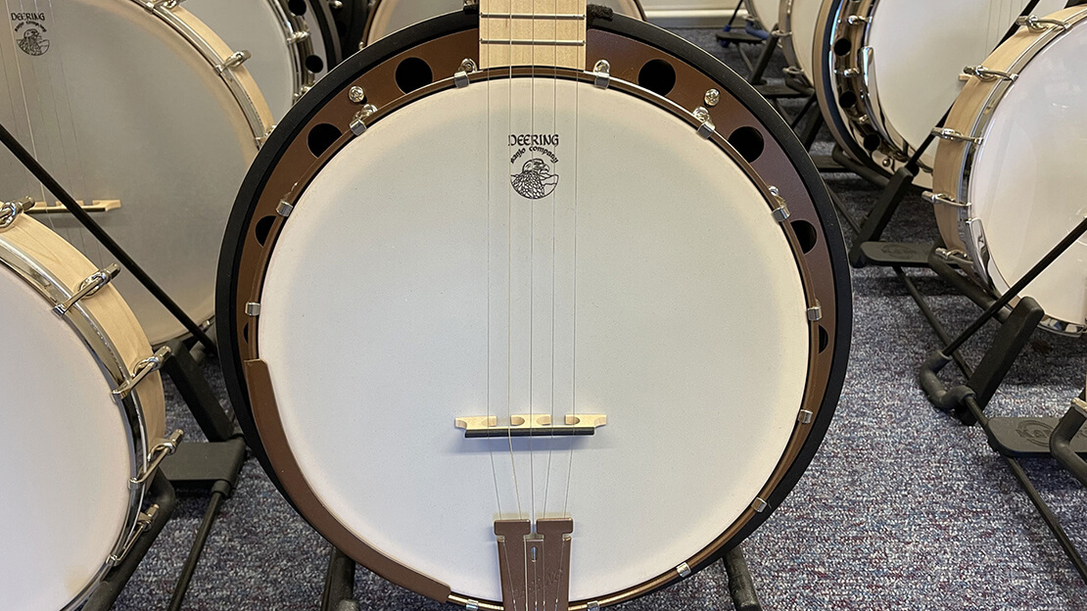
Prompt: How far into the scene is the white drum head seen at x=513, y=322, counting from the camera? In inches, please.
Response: 24.2 in

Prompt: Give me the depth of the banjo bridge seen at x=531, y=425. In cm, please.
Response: 62.6 cm

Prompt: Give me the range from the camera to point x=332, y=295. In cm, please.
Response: 60.2 cm

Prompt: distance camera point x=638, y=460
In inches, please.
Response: 25.2 in

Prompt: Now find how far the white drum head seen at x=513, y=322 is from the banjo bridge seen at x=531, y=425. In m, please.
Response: 0.058 m

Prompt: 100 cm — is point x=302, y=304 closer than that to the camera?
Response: yep

